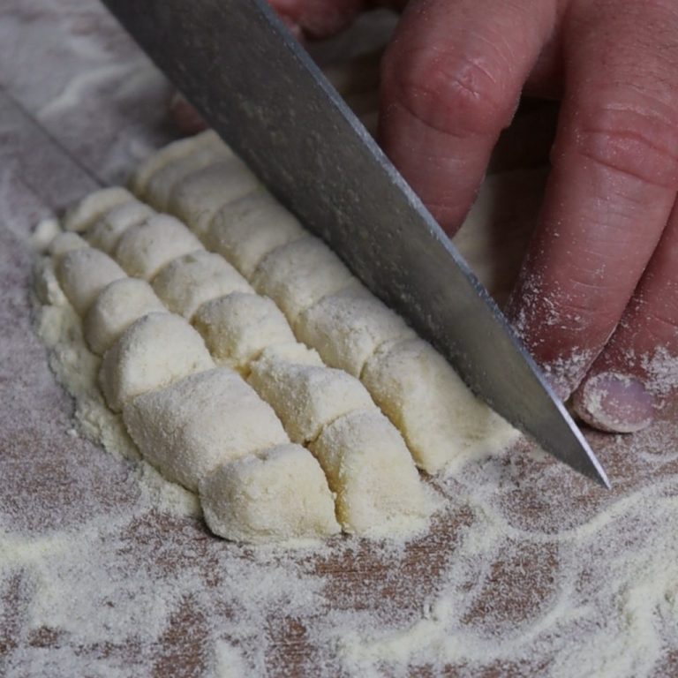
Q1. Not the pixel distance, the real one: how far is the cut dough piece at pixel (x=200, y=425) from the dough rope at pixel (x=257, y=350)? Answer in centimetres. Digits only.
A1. 2.1

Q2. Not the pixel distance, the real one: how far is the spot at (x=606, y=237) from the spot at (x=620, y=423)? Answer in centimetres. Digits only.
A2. 3.2

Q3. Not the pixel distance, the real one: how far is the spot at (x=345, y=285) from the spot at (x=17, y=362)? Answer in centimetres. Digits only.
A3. 6.0

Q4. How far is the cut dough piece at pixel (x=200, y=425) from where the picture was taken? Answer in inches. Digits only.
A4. 10.6

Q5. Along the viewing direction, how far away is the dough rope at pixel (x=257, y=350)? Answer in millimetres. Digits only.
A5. 283

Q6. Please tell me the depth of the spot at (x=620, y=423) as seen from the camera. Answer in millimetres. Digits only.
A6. 281

